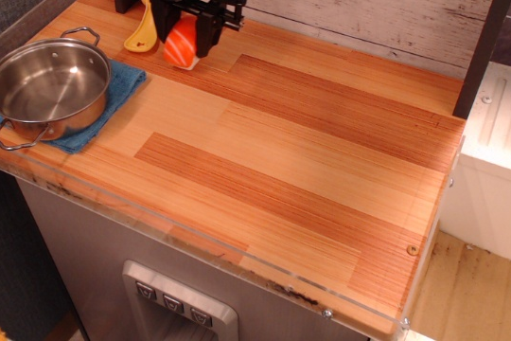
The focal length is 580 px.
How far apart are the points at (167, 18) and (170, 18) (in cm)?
0.6
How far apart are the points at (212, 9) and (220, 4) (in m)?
0.009
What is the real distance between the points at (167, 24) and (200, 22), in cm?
4.6
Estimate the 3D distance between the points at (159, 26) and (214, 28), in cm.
5.6
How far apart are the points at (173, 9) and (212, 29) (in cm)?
5.3
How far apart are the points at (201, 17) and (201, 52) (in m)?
0.039
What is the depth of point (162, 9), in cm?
49.4
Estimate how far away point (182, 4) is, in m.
0.492
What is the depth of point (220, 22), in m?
0.486
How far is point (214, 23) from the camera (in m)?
0.480
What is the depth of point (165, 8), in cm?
49.8
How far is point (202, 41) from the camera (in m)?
0.497
